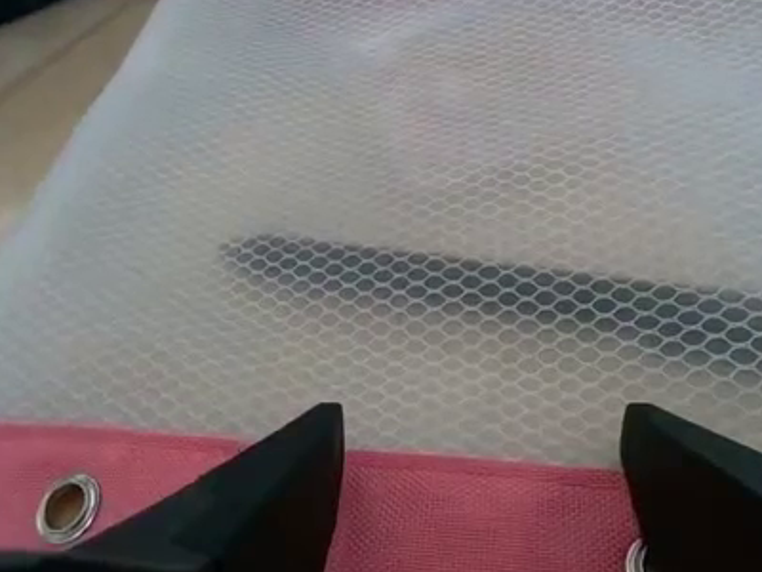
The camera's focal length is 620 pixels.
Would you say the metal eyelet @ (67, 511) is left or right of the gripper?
From what I can see, left.

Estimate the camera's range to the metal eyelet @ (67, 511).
12.1 cm or so.

